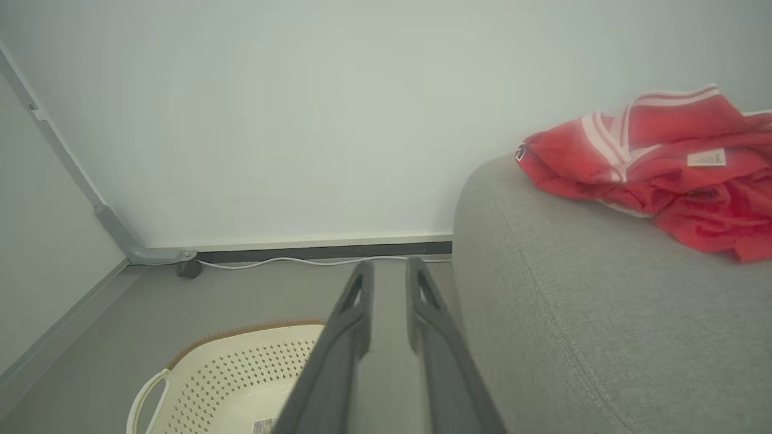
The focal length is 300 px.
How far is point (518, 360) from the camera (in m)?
0.27
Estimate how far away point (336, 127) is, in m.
0.68
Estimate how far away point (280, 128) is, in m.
0.68
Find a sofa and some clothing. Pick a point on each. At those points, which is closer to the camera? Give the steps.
Sofa: at (603, 331), depth ~ 22.3 cm
Clothing: at (663, 157), depth ~ 24.8 cm
Compare the depths: 22.3 < 24.8
Answer: sofa
